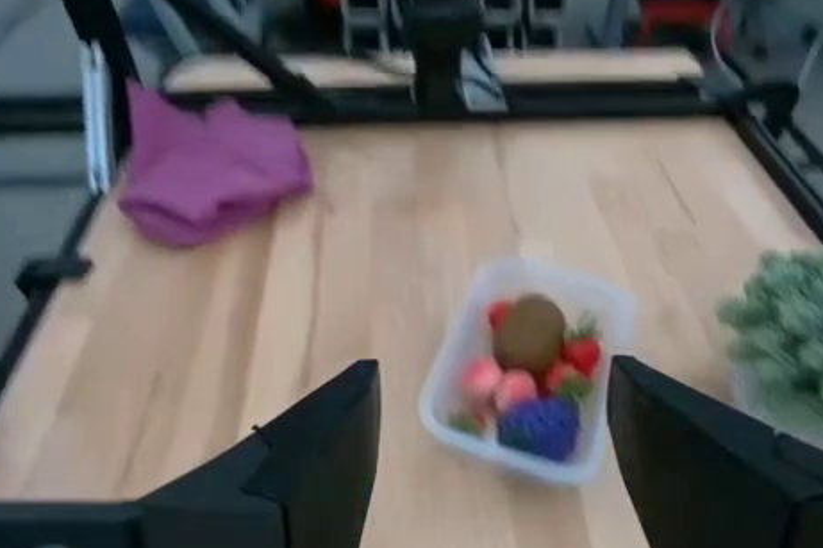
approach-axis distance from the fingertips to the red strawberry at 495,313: 13.0 inches
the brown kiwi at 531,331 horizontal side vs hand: right
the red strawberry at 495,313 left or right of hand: right
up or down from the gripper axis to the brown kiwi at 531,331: down
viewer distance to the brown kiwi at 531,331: 16.9 inches
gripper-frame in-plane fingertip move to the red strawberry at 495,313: right 1.4 inches / down 5.1 inches
